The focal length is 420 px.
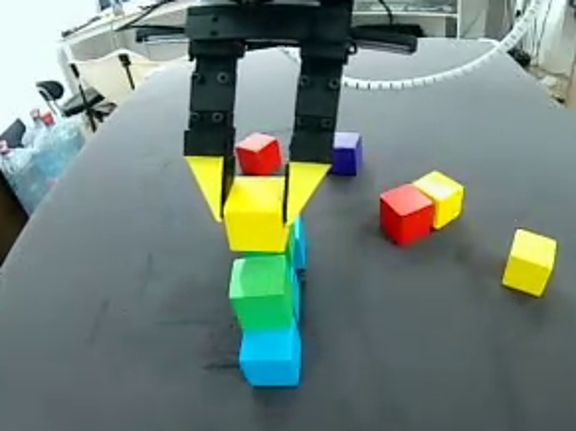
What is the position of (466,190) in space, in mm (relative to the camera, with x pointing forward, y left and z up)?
(353, -158, 27)

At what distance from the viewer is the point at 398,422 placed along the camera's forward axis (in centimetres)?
20.4

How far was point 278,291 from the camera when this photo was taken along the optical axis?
218mm

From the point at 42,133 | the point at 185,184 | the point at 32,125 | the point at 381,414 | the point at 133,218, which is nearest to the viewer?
the point at 381,414

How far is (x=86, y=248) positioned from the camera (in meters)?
0.38

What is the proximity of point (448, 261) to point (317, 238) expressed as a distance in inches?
4.08

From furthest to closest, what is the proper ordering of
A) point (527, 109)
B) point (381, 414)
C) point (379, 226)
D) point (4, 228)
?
point (4, 228) → point (527, 109) → point (379, 226) → point (381, 414)

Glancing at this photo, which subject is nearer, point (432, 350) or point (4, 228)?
point (432, 350)

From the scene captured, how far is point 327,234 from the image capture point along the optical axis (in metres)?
0.33

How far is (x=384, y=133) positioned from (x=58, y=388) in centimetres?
39.8

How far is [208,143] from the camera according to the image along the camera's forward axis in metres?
0.21

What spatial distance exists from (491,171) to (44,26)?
3037 millimetres

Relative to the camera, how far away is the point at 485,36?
2.56m

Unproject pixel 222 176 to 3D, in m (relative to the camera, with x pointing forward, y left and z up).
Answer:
(0.215, 0.034, 0.021)

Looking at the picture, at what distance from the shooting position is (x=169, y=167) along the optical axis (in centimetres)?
46.8

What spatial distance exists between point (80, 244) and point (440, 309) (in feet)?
1.12

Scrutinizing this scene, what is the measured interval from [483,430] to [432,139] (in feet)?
1.04

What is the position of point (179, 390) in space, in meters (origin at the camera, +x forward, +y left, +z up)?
(0.243, 0.072, -0.108)

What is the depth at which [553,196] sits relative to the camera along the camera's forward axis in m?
0.33

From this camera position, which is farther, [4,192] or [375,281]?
[4,192]

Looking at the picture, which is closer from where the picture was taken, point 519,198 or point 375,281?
point 375,281

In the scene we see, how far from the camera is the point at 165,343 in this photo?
0.900 feet

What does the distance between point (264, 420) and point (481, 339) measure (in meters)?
0.14
